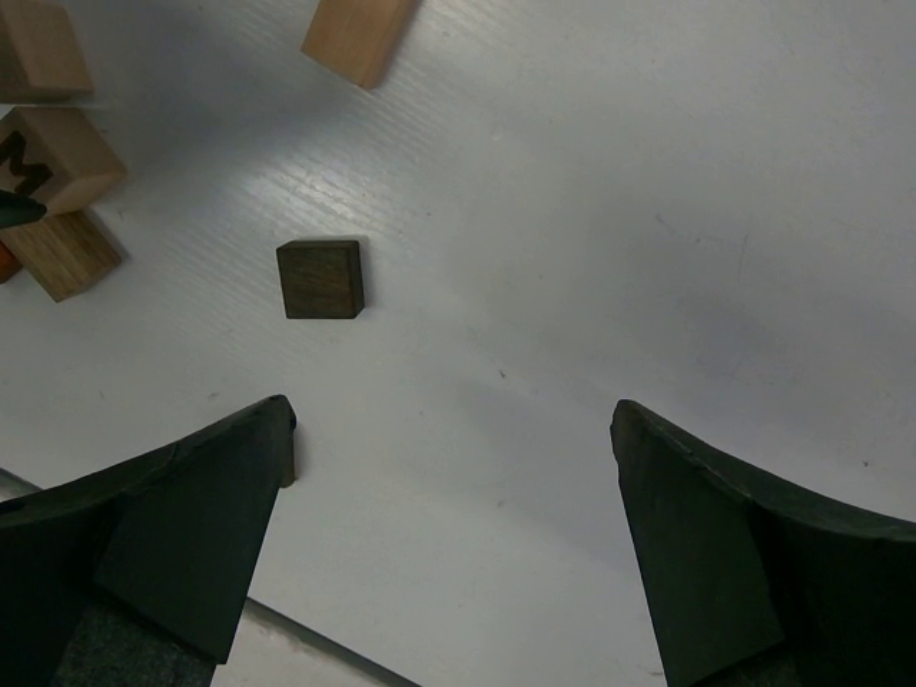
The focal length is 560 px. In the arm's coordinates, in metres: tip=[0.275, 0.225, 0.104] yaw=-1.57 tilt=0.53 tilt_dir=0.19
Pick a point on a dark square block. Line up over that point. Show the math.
Dark square block: at (319, 271)
Going straight down, the gripper lands at: (484, 306)
Offset right in the image: about -0.064 m
Offset up in the image: about 0.017 m
Image right, in the arm's axes = (cos(yaw), sin(yaw)) = (cos(-1.57), sin(-1.57)) = (0.001, -1.000)
Image up, in the arm's axes = (-sin(yaw), cos(yaw)) = (1.000, 0.001)
Move = offset right * image right + offset up * image up = -0.064 * (0.001, -1.000) + 0.017 * (1.000, 0.001) = (0.017, 0.064) m
Target = tip + move = (0.275, 0.225) + (0.017, 0.064) = (0.292, 0.289) m
Distance to move = sqrt(0.017^2 + 0.064^2) = 0.066 m
Lined up before the move (within 0.02 m)? 0.066 >= 0.02, so no
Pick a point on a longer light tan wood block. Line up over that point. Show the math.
Longer light tan wood block: at (59, 163)
Going straight down, the gripper lands at: (484, 306)
Offset right in the image: about -0.153 m
Offset up in the image: about 0.059 m
Image right, in the arm's axes = (cos(yaw), sin(yaw)) = (cos(-1.57), sin(-1.57)) = (0.001, -1.000)
Image up, in the arm's axes = (-sin(yaw), cos(yaw)) = (1.000, 0.001)
Move = offset right * image right + offset up * image up = -0.153 * (0.001, -1.000) + 0.059 * (1.000, 0.001) = (0.059, 0.153) m
Target = tip + move = (0.275, 0.225) + (0.059, 0.153) = (0.334, 0.378) m
Distance to move = sqrt(0.059^2 + 0.153^2) = 0.164 m
Lined up before the move (within 0.02 m)? 0.164 >= 0.02, so no
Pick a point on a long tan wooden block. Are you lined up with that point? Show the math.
Long tan wooden block: at (62, 249)
Going straight down, the gripper lands at: (484, 306)
Offset right in the image: about -0.174 m
Offset up in the image: about 0.024 m
Image right, in the arm's axes = (cos(yaw), sin(yaw)) = (cos(-1.57), sin(-1.57)) = (0.001, -1.000)
Image up, in the arm's axes = (-sin(yaw), cos(yaw)) = (1.000, 0.001)
Move = offset right * image right + offset up * image up = -0.174 * (0.001, -1.000) + 0.024 * (1.000, 0.001) = (0.024, 0.174) m
Target = tip + move = (0.275, 0.225) + (0.024, 0.174) = (0.299, 0.399) m
Distance to move = sqrt(0.024^2 + 0.174^2) = 0.176 m
Lined up (within 0.02 m)? 0.176 >= 0.02, so no
